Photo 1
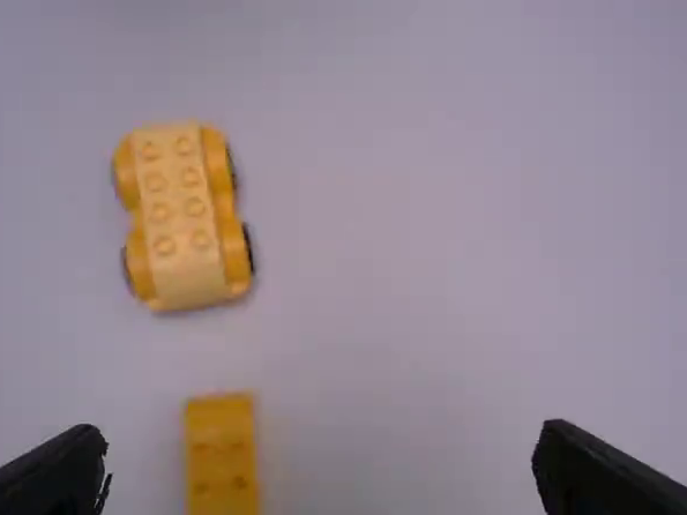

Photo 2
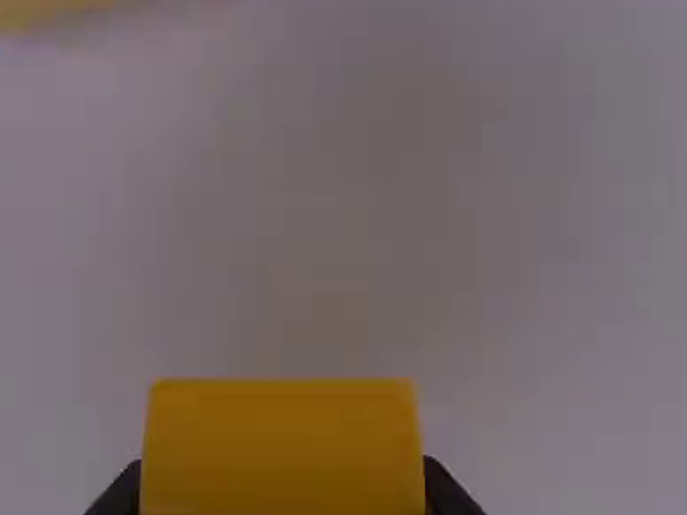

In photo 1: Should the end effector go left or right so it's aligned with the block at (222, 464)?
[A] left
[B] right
A

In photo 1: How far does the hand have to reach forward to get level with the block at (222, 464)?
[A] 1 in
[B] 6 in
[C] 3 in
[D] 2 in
C

